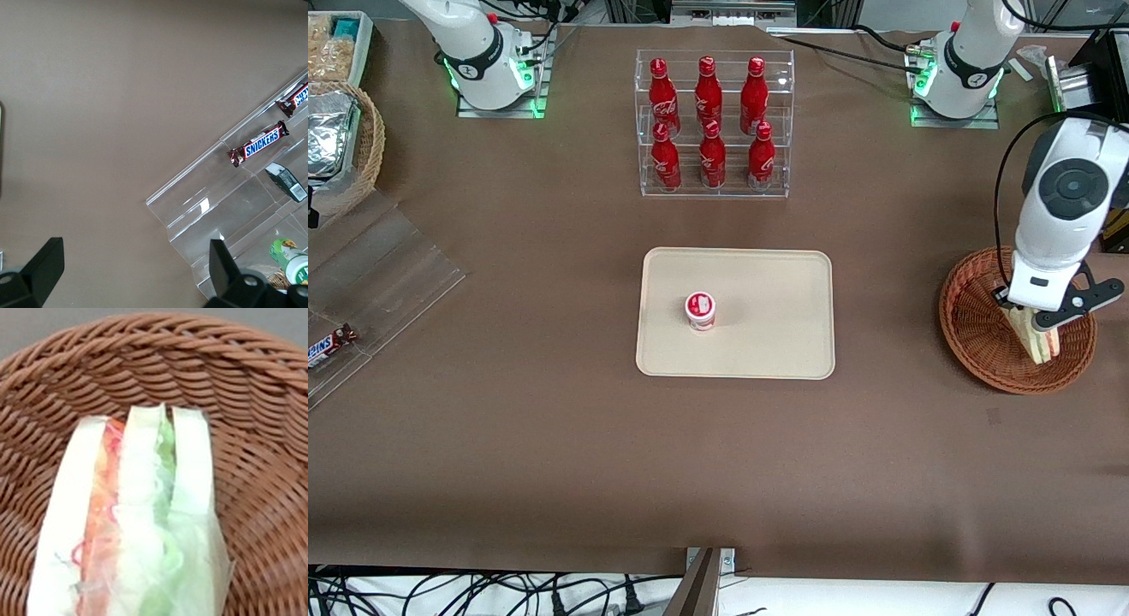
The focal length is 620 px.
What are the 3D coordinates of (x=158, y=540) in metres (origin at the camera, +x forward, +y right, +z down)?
(0.134, 0.001, 0.017)

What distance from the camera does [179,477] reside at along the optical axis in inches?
5.72

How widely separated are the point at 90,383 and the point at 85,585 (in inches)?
7.81

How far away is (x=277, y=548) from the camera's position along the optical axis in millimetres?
297

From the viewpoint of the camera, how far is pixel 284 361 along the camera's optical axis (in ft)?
0.88

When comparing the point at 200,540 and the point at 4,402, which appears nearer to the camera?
the point at 200,540

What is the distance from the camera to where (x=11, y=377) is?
0.30 metres

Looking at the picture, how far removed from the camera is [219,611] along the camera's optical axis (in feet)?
0.45

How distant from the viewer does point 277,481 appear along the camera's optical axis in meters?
0.30

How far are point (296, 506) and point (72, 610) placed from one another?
197mm

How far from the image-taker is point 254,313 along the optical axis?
334 mm

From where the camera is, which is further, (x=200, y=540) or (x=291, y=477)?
(x=291, y=477)

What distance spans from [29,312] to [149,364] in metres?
0.11

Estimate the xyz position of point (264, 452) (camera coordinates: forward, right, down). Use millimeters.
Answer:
(308, 55, -4)

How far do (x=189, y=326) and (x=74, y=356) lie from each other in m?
0.06

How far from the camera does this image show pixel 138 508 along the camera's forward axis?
13.9 cm

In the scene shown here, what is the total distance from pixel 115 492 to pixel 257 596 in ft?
0.58

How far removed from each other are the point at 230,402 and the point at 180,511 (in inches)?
6.65

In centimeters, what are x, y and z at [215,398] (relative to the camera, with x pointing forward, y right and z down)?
(30.7, 3.1, -3.1)

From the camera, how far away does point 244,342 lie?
275mm

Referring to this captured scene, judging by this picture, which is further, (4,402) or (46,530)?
(4,402)
